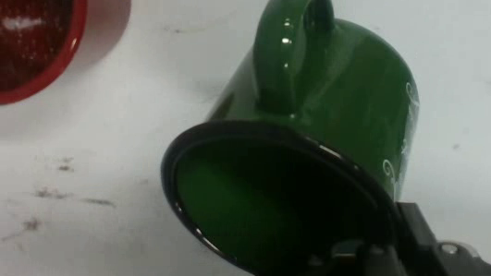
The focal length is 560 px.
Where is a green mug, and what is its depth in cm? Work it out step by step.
Position in the image: (290, 172)
Opposite edges: (233, 262), (385, 42)
Size in pixels = √((385 - 233)² + (262 - 42)²) = 267 px
True size ≈ 9.8 cm
Distance from the camera = focal length × true size / size in pixels = 560 × 9.8 / 267 = 20.6 cm
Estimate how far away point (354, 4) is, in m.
0.32
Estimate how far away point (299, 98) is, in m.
0.15
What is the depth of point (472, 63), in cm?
32.3
